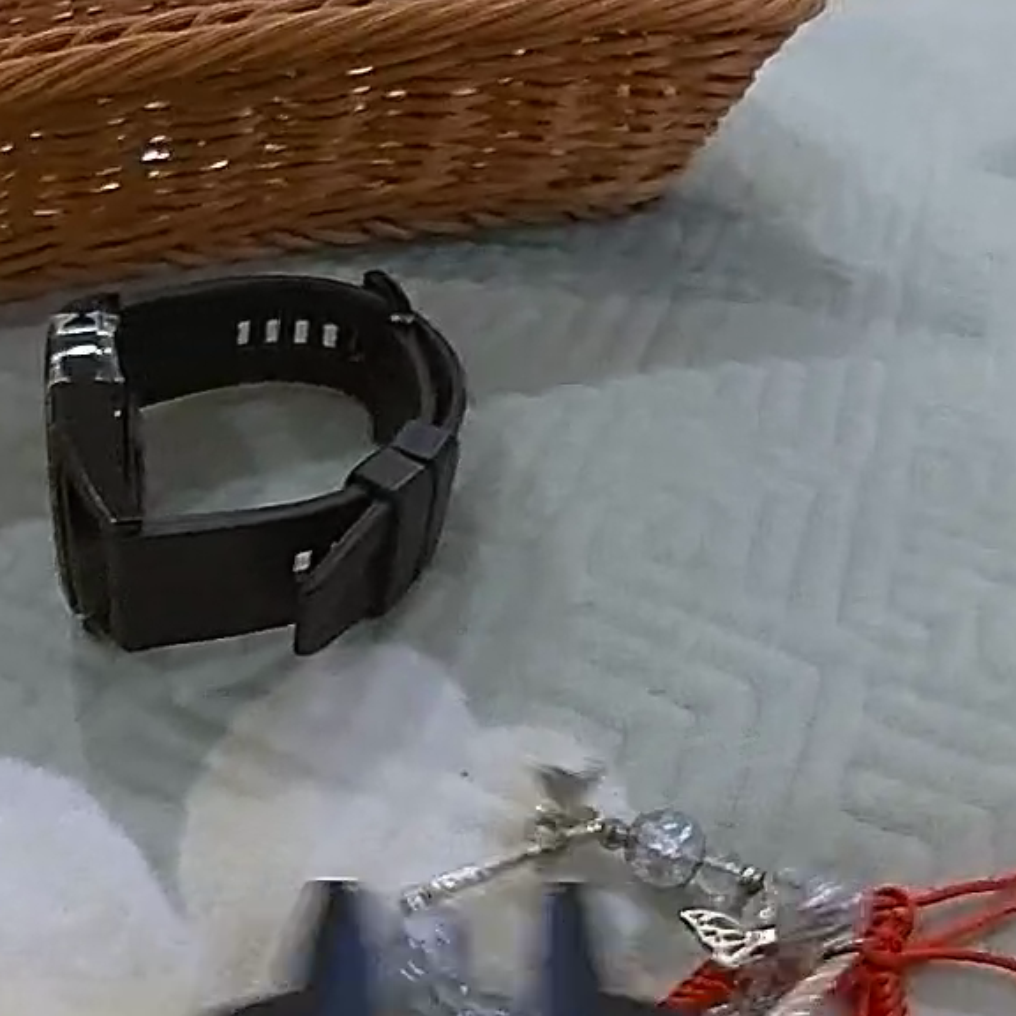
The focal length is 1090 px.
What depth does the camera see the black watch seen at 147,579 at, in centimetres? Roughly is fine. 14 centimetres
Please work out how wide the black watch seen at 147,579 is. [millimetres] 55 millimetres
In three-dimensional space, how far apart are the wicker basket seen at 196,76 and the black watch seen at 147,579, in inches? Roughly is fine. 4 inches
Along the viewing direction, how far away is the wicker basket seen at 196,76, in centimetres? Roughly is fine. 17 centimetres
